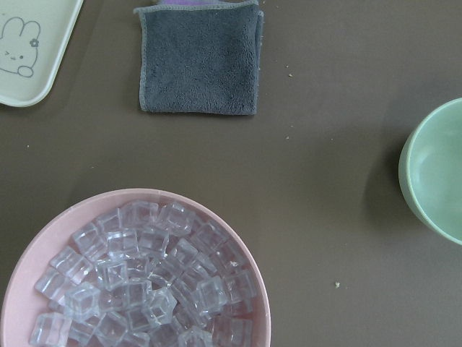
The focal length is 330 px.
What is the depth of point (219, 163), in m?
0.354
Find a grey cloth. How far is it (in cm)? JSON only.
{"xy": [201, 50], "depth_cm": 35.6}
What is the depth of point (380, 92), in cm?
35.7
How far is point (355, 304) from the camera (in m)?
0.336
